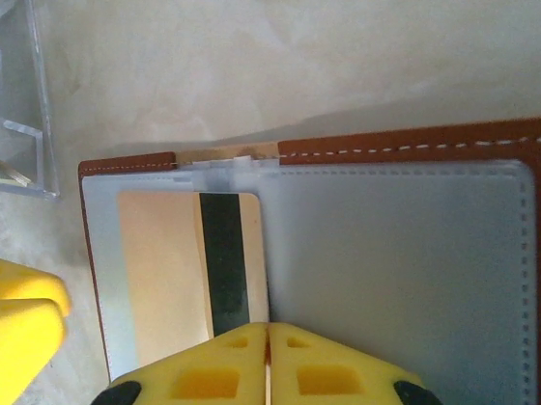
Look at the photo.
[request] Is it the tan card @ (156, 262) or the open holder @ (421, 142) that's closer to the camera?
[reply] The open holder, by the look of it.
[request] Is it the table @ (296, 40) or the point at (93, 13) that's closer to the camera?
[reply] The table @ (296, 40), by the look of it.
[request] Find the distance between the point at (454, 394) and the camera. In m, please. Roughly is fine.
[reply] Around 0.06 meters.
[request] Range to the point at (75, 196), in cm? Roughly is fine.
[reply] The depth is 17 centimeters.
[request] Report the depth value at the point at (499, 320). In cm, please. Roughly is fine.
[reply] Looks like 6 centimeters.
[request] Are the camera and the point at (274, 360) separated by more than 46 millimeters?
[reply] Yes
